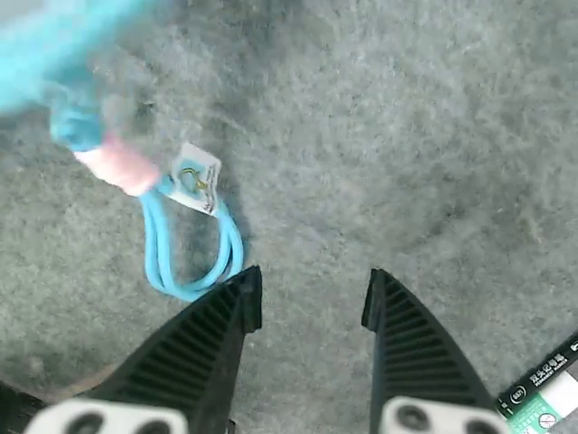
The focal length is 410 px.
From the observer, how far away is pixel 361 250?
0.225 metres

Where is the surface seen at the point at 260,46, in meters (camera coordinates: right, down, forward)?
(-0.018, -0.080, 0.191)

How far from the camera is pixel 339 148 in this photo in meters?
0.207

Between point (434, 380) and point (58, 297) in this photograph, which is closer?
point (434, 380)

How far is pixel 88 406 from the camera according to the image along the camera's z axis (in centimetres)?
7.2

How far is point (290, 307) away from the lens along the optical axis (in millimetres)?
232

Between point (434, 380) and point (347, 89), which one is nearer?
point (434, 380)

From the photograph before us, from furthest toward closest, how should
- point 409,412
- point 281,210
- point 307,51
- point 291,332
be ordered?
point 291,332, point 281,210, point 307,51, point 409,412

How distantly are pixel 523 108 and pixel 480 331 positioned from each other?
12.9 centimetres

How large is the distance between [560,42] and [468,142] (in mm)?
64

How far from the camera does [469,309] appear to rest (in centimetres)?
24.1

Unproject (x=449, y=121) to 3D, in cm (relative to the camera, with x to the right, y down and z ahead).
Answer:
(7.7, -4.8, 20.7)

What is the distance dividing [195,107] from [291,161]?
0.053 metres

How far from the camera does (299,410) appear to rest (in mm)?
253

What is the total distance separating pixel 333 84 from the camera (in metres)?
0.199

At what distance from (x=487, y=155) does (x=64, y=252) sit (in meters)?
0.226

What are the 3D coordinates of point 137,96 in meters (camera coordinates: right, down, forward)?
(-0.076, -0.057, 0.194)

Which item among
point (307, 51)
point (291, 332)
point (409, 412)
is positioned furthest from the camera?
point (291, 332)

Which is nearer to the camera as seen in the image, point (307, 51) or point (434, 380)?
point (434, 380)

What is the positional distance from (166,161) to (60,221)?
2.50 inches

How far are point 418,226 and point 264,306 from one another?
0.318 feet

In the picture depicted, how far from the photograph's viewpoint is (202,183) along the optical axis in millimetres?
205

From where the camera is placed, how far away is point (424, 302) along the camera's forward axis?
0.778 ft
